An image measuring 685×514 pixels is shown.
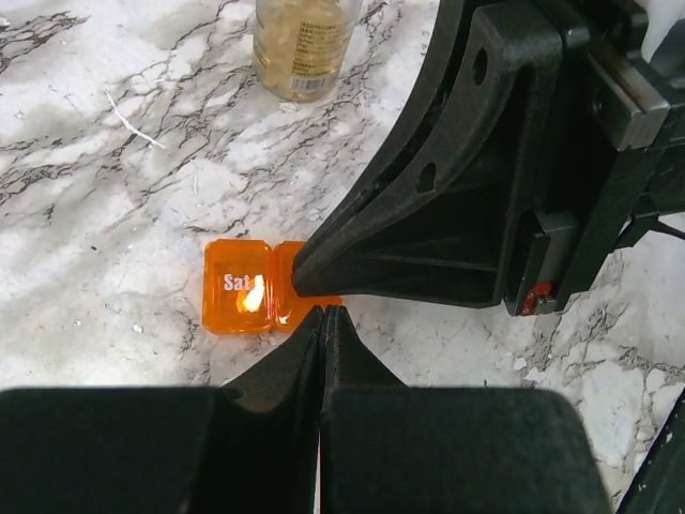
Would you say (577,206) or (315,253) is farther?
(315,253)

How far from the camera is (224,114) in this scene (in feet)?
0.735

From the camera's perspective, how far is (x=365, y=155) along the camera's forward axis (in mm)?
239

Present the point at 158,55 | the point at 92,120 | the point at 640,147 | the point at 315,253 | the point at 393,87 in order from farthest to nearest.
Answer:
the point at 393,87 > the point at 158,55 > the point at 92,120 > the point at 315,253 > the point at 640,147

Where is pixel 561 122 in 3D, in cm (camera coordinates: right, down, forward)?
(4.9, -3.2, 9.5)

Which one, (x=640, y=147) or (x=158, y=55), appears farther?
(x=158, y=55)

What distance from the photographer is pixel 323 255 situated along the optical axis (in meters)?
0.153

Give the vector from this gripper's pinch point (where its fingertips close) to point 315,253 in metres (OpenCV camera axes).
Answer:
(-0.004, -0.022, 0.007)

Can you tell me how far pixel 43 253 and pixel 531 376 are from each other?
0.790 ft

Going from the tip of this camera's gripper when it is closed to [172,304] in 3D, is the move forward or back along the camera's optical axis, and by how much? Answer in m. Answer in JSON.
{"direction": "forward", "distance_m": 0.037}

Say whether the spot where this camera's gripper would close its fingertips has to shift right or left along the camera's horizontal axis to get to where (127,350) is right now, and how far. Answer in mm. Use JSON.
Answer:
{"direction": "left", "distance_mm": 85}

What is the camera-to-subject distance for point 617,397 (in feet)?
0.754

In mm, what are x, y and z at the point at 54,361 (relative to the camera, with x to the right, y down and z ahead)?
(-118, 40, 167)

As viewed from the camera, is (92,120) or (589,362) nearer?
(92,120)

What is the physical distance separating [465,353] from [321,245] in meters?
0.107

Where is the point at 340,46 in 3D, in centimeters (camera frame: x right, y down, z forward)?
(-0.3, -10.9, 21.0)

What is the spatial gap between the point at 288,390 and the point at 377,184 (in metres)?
0.084

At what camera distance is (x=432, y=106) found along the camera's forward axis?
0.396ft

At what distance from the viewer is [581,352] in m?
0.234

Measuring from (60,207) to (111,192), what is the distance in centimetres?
2.2

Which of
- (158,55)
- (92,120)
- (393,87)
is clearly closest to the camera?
(92,120)

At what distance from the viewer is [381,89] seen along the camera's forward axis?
10.16 inches

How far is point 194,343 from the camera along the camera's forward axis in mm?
183

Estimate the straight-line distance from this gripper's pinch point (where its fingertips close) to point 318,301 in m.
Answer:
0.032

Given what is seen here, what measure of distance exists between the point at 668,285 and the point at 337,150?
0.749 ft

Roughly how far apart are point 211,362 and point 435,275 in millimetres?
103

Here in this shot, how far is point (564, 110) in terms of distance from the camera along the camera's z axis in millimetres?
92
